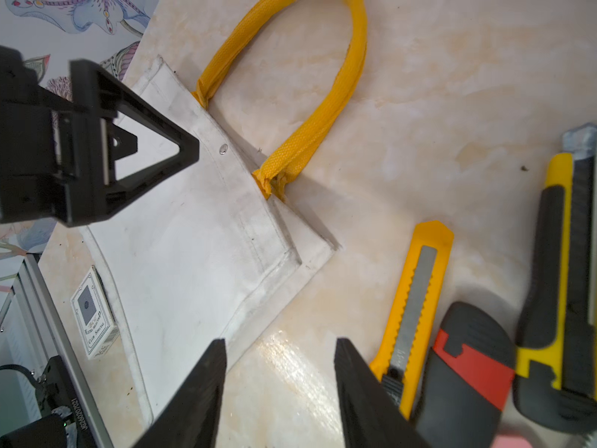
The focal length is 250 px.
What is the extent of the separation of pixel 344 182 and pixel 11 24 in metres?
0.472

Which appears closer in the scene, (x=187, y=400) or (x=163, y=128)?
(x=187, y=400)

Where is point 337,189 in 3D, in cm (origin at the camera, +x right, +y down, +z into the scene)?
(3.3, -2.8, 21.8)

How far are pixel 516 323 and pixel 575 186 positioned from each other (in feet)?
0.266

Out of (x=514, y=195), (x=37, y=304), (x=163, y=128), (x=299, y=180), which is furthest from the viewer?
(x=37, y=304)

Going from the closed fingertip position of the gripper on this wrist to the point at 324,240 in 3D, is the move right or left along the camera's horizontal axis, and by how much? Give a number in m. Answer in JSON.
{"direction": "right", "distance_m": 0.027}

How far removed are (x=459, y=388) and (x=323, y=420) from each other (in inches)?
4.00

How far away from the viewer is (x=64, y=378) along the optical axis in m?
0.329

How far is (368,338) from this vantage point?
7.76 inches

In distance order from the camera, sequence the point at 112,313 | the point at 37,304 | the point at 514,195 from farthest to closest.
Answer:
the point at 37,304
the point at 112,313
the point at 514,195

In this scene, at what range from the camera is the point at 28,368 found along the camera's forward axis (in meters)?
0.373

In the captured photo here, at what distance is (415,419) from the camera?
170 millimetres

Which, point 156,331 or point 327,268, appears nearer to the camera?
point 327,268

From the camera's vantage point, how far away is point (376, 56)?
21.7 cm

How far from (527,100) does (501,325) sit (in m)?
0.138

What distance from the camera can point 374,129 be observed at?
0.695ft

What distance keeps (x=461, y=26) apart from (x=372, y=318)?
217 millimetres

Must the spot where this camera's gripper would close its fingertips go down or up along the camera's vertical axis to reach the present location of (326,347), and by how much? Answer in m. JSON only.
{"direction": "down", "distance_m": 0.045}

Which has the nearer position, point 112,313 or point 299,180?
point 299,180

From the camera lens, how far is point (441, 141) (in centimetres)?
19.3

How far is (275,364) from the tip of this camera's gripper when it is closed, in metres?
0.143

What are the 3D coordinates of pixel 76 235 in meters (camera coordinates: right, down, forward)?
(-0.350, 0.017, 0.367)

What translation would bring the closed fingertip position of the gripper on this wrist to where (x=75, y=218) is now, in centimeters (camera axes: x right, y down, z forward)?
(-8.8, -4.9, 0.3)

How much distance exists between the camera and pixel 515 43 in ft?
0.597

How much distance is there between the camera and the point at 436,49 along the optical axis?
200 millimetres

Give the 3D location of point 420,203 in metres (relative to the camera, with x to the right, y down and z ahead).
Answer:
(0.089, -0.015, 0.194)

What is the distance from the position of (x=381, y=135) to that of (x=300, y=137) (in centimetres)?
7.0
